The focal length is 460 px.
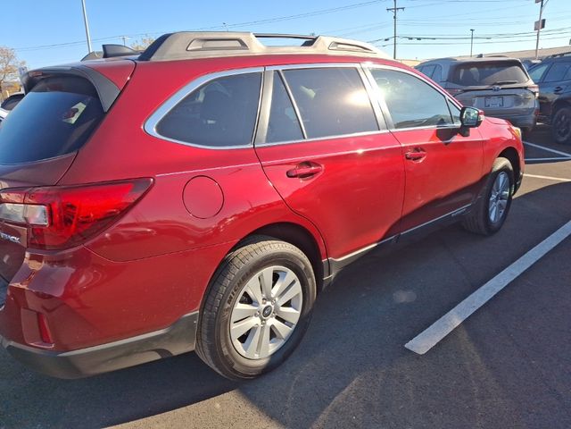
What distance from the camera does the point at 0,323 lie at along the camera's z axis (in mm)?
2133

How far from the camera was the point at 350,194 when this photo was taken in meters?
2.92

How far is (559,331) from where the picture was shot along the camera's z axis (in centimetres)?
300

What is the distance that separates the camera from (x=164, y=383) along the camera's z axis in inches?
104

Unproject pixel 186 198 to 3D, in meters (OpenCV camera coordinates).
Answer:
(-0.46, -0.07, 2.12)

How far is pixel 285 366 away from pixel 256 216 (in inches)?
38.5

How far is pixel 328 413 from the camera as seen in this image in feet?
7.71

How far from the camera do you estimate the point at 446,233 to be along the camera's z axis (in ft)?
15.9

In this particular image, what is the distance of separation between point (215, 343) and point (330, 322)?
1094 mm

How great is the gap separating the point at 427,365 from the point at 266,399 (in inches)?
38.0

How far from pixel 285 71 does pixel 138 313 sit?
1.62 metres

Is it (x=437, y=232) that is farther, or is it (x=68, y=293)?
(x=437, y=232)

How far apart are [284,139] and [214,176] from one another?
59 cm

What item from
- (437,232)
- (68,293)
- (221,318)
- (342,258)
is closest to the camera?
(68,293)

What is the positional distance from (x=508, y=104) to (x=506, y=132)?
4.37 metres

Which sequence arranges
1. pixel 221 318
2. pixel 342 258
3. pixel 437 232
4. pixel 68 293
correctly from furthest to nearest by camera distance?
pixel 437 232 → pixel 342 258 → pixel 221 318 → pixel 68 293

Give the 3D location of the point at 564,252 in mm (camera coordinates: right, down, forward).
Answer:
(2579, 351, 4227)

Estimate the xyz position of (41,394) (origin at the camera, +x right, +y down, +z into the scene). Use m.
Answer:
(-1.36, 1.00, 2.55)

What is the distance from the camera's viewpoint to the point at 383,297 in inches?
138

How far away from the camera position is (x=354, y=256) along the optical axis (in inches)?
123

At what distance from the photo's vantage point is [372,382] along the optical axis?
257 centimetres

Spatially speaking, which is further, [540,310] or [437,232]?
[437,232]
